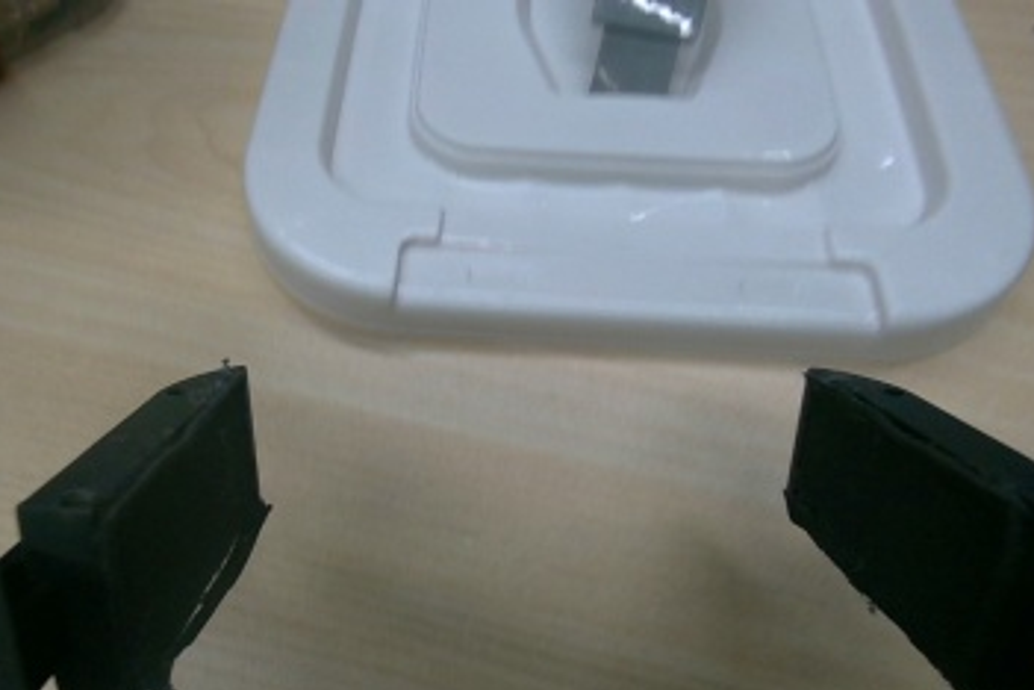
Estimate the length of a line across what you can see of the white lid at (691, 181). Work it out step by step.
Actual size ≈ 16.5 cm
Edges: (245, 181), (1029, 181)
Size in pixels = 1029 - 245 = 784 px
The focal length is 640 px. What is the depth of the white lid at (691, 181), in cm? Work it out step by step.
Depth = focal length · actual size / size in pixels = 640 · 16.5 / 784 = 13.5 cm
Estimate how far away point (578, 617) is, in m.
0.11
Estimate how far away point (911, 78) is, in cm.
15.1
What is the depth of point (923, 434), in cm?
6.7
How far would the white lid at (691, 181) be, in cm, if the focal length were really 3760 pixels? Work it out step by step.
Depth = focal length · actual size / size in pixels = 3760 · 16.5 / 784 = 79.1 cm
